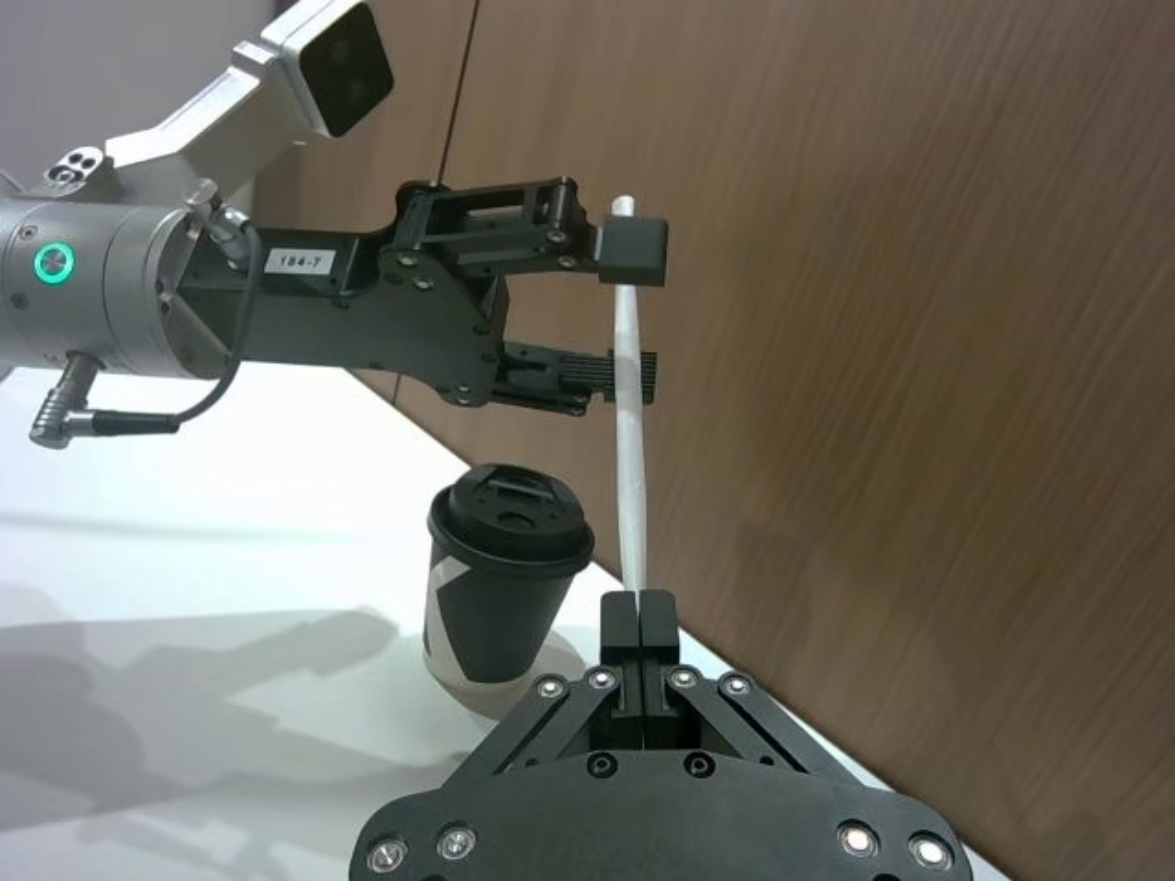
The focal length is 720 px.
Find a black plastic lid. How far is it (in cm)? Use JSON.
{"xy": [507, 518], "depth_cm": 37.3}
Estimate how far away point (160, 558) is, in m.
0.43
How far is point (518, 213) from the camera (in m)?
0.19
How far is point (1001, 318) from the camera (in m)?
0.36
